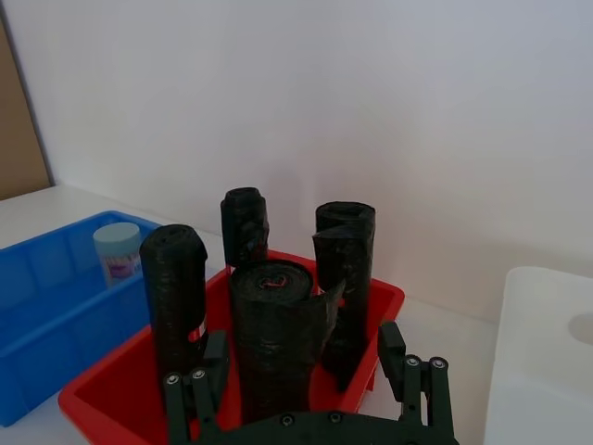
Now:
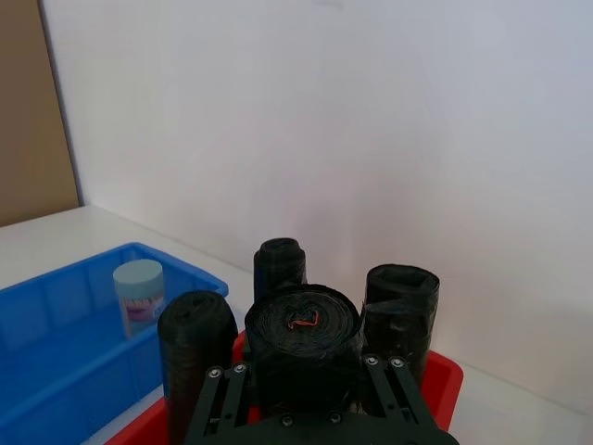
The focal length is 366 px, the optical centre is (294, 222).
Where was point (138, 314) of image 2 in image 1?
[119, 271]
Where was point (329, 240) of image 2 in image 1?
[292, 199]
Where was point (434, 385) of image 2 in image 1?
[381, 307]
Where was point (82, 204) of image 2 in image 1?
[53, 184]
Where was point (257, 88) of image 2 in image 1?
[218, 59]
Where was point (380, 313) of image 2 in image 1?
[326, 238]
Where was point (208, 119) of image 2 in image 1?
[174, 91]
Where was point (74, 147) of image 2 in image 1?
[40, 127]
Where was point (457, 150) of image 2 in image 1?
[396, 108]
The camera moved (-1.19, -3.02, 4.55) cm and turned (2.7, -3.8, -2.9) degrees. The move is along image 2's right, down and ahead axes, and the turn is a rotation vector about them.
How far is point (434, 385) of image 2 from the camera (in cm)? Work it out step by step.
In image 1: (381, 307)
Lens distortion: small
Without the rotation = (381, 307) rotated by (-2.7, 3.8, 2.9) degrees = (403, 332)
Disparity in y = 332 - 385 = -53 px
Pixels from centre = 332 - 222 = 110 px
Depth = (focal length * move down - pixels from centre * move ahead) / disparity = (366 * (-3.02) - 110 * 4.55) / (-53) = (-1105.32 - 500.5) / (-53) = -1605.82 / (-53) = 30.3 cm
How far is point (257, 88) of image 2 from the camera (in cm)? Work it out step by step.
In image 1: (218, 59)
Lens distortion: small
Without the rotation = (218, 59) rotated by (-2.7, 3.8, 2.9) degrees = (252, 78)
Disparity in y = 78 - 88 = -10 px
Pixels from centre = 78 - 222 = -144 px
Depth = (focal length * move down - pixels from centre * move ahead) / disparity = (366 * (-3.02) - (-144) * 4.55) / (-10) = (-1105.32 - (-655.2)) / (-10) = -450.12 / (-10) = 45.0 cm
